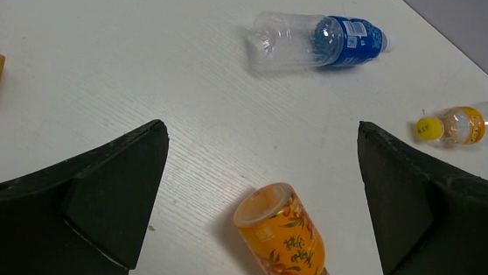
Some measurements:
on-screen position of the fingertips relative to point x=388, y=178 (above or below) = above
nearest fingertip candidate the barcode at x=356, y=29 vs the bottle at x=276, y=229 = bottle
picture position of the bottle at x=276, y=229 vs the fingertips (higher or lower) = lower
